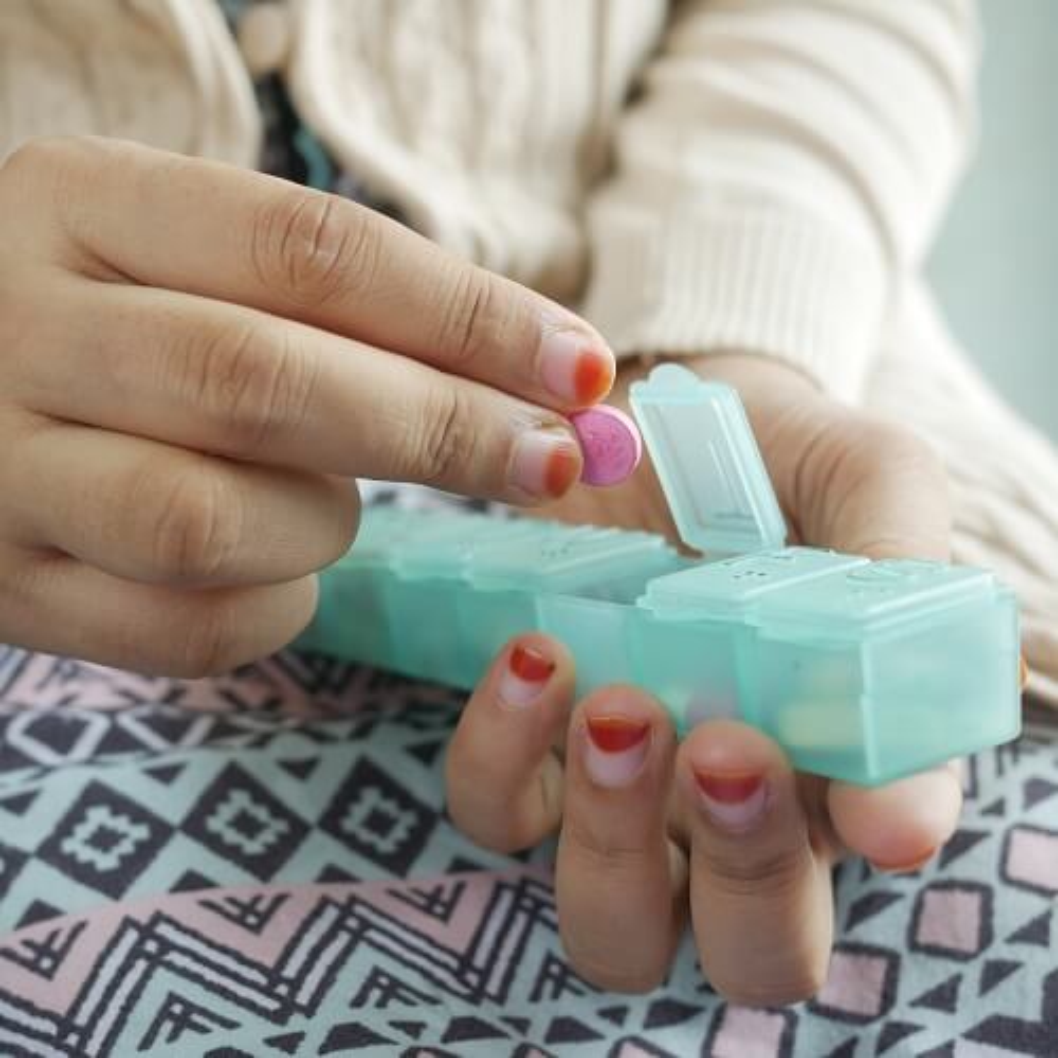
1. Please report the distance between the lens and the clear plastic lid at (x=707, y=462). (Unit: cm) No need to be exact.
30
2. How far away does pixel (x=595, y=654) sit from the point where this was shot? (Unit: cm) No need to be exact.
30
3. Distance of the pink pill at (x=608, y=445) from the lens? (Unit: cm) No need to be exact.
29
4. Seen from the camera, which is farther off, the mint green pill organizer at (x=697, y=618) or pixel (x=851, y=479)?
pixel (x=851, y=479)
